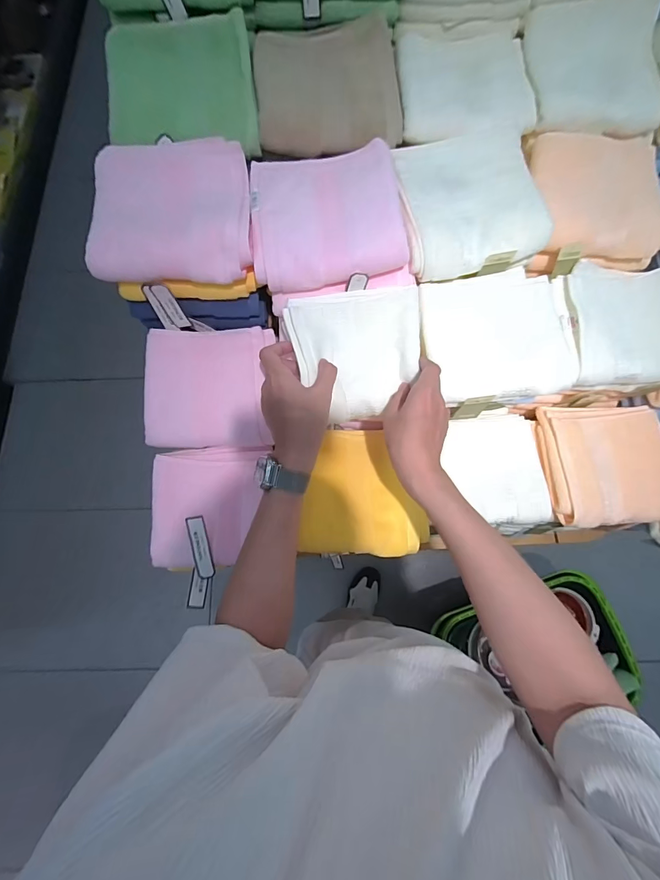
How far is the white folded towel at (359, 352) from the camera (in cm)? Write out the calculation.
Opposite edges: (351, 291), (351, 421)
Actual size ≈ 17.2 cm
Size in pixels = 421 - 291 = 130 px
Focal length ≈ 380 px
Distance = focal length * actual size / size in pixels = 380 * 17.2 / 130 = 50.3 cm
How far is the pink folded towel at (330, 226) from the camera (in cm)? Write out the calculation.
Opposite edges: (251, 234), (402, 206)
Actual size ≈ 20.3 cm
Size in pixels = sqrt((402 - 251)^2 + (234 - 206)^2) = 154 px
Distance = focal length * actual size / size in pixels = 380 * 20.3 / 154 = 50.1 cm
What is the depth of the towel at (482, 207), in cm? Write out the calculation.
Opposite edges: (409, 245), (550, 216)
Actual size ≈ 20.0 cm
Size in pixels = sqrt((550 - 409)^2 + (245 - 216)^2) = 144 px
Distance = focal length * actual size / size in pixels = 380 * 20.0 / 144 = 52.8 cm
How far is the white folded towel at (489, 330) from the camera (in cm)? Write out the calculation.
Opposite edges: (422, 342), (575, 342)
Actual size ≈ 22.3 cm
Size in pixels = 575 - 422 = 153 px
Distance = focal length * actual size / size in pixels = 380 * 22.3 / 153 = 55.4 cm
